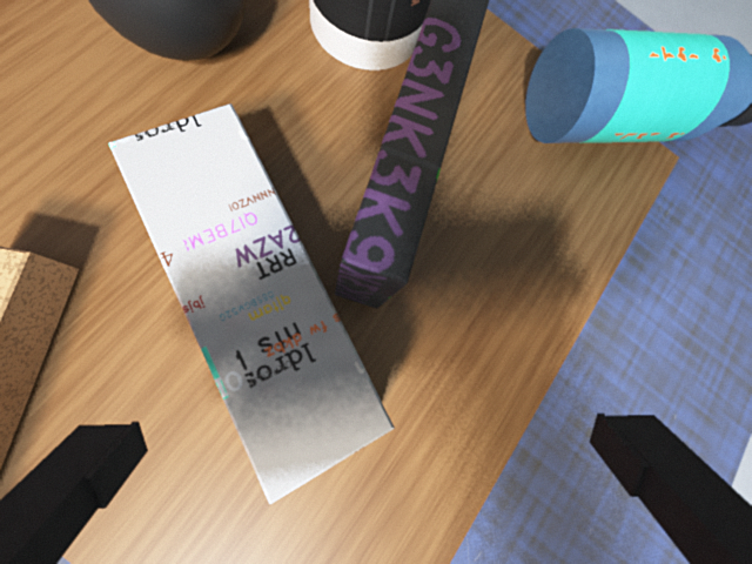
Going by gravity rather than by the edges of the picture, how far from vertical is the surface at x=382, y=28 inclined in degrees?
0
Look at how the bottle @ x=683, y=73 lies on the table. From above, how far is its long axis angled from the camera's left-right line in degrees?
7
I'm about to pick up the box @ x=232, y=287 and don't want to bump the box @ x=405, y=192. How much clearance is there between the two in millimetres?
5
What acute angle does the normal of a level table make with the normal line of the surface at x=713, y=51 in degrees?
1
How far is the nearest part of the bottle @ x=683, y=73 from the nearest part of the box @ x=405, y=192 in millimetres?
36
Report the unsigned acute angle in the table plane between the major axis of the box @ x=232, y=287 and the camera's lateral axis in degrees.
62
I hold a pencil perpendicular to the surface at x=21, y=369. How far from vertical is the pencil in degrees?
90
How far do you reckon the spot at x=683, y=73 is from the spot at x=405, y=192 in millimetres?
132
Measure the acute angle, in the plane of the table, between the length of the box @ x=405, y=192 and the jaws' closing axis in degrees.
72
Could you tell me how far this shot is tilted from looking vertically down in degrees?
15
